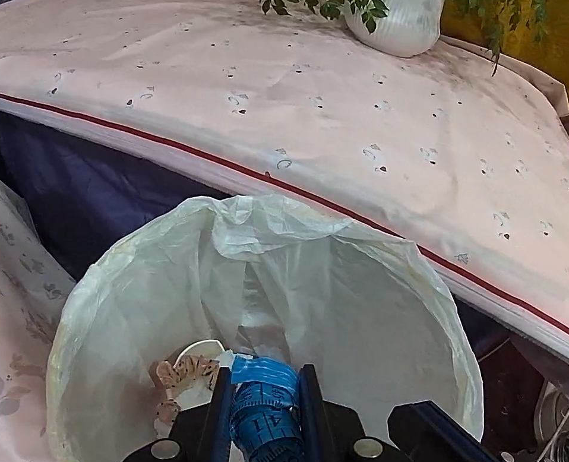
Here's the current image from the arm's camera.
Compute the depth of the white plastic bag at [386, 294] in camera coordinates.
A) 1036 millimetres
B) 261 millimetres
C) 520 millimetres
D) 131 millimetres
B
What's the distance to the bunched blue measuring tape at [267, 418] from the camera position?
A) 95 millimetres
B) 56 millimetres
A
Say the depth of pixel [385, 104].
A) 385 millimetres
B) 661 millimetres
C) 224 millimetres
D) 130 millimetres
A
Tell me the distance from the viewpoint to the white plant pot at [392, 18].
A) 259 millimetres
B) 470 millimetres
B
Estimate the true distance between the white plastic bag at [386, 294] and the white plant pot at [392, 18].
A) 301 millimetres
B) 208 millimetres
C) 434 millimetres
C
